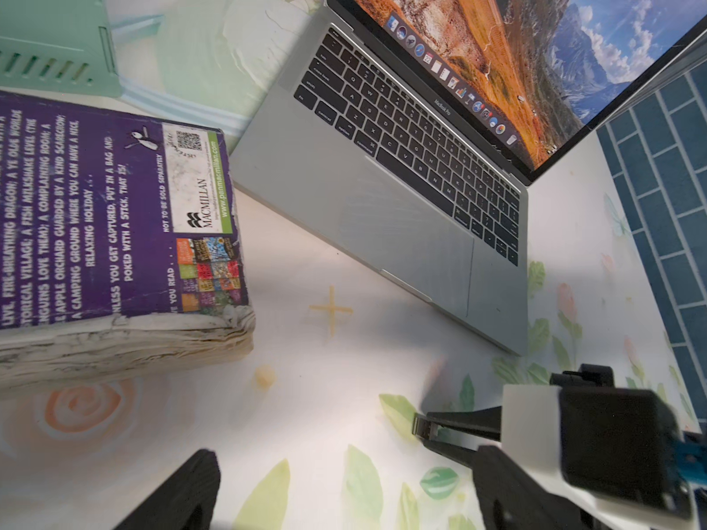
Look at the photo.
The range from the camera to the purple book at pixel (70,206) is 0.131 metres.
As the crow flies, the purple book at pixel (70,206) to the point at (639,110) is 0.892 metres.
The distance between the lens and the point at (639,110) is 0.626 metres.
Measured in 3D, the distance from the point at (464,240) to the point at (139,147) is 0.264 metres.
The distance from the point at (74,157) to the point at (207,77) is 0.109 metres.
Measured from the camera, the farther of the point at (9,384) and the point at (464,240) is the point at (464,240).
